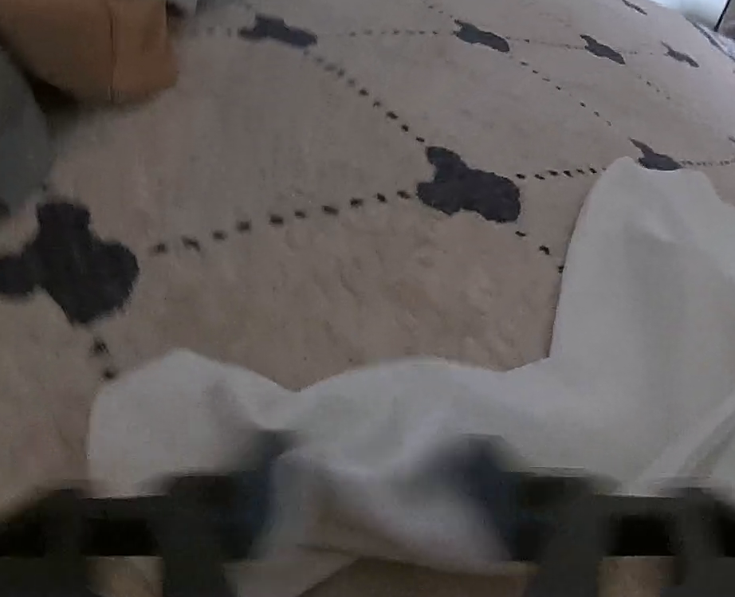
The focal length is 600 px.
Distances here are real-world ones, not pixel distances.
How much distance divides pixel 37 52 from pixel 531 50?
46.4 cm

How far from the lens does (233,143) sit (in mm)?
298

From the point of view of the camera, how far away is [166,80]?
32.2cm

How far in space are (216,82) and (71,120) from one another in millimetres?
99

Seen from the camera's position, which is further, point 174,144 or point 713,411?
point 174,144

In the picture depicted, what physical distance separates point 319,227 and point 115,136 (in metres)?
0.118

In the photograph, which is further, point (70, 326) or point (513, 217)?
point (513, 217)

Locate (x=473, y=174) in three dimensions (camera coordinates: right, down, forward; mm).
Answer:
(59, -69, 324)

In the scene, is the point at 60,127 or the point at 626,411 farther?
the point at 60,127

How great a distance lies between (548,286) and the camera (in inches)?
10.55

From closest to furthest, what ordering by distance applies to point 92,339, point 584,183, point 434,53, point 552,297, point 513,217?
point 92,339 < point 552,297 < point 513,217 < point 584,183 < point 434,53

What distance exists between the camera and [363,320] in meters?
0.228

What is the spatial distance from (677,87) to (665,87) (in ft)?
0.111

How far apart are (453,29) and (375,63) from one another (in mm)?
154

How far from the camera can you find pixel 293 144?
0.308 meters

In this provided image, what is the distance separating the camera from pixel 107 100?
283 mm

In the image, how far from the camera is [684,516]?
78 millimetres

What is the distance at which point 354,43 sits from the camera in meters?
0.437

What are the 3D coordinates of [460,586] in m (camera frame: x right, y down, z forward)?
(0.026, 0.081, 0.154)

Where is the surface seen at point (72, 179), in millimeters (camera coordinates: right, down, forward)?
(-134, -54, 245)

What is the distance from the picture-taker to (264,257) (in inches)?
9.54

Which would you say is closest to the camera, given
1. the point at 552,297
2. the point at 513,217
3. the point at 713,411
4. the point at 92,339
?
the point at 92,339

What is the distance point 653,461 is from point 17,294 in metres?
0.238
